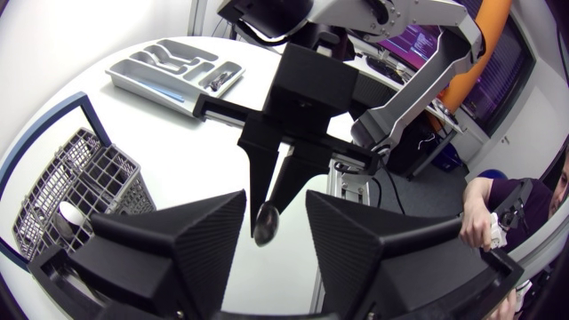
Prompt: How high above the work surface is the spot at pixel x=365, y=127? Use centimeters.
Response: 15.3 centimeters.

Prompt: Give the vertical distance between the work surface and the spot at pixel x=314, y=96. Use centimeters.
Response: 27.1 centimeters.

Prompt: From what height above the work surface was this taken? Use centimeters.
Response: 31.9 centimeters.

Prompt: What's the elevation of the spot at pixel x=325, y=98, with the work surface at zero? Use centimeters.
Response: 27.2 centimeters.

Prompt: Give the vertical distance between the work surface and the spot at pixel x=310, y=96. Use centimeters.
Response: 27.1 centimeters.

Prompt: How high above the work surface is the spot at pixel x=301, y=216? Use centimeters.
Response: 0.0 centimeters.

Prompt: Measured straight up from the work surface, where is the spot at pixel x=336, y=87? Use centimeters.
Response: 27.9 centimeters.

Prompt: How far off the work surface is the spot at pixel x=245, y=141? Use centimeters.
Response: 21.5 centimeters.

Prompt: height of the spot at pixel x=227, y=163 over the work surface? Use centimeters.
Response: 0.0 centimeters.

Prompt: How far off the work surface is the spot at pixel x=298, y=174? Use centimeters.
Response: 20.9 centimeters.

